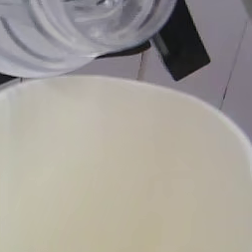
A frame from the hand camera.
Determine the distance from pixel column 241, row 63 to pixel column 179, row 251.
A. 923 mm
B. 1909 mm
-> B
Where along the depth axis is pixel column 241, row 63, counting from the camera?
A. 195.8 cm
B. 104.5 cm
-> A
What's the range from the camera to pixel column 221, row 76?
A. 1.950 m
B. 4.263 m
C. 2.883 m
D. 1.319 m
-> A
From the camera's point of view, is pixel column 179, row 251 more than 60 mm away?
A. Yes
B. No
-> A
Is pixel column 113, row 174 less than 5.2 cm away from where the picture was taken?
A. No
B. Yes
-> A
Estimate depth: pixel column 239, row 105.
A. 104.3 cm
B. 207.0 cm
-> B
